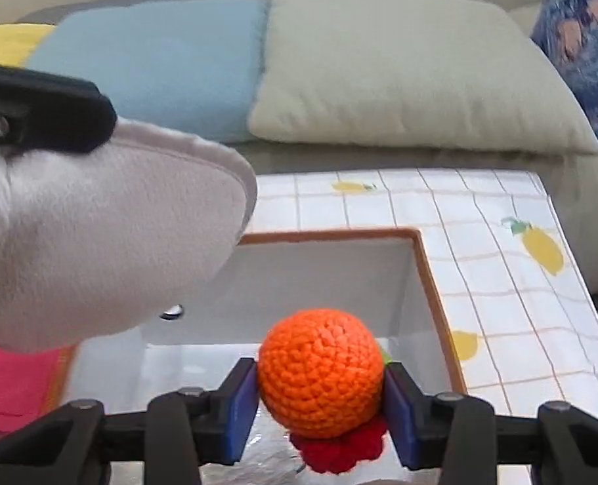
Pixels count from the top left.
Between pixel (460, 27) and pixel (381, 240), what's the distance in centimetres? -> 49.5
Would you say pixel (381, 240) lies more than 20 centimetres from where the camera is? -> Yep.
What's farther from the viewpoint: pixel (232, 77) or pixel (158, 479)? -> pixel (232, 77)
